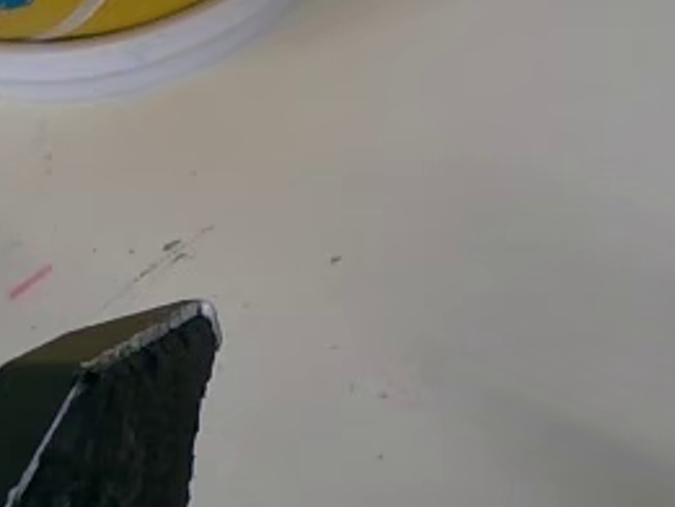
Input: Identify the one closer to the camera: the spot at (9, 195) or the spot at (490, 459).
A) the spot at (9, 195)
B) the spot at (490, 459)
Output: B
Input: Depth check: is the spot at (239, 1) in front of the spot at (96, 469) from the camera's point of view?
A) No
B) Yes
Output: A
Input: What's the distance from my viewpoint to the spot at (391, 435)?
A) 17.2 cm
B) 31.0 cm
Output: A
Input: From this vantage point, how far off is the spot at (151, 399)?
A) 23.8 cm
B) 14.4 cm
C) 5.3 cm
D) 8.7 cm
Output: D
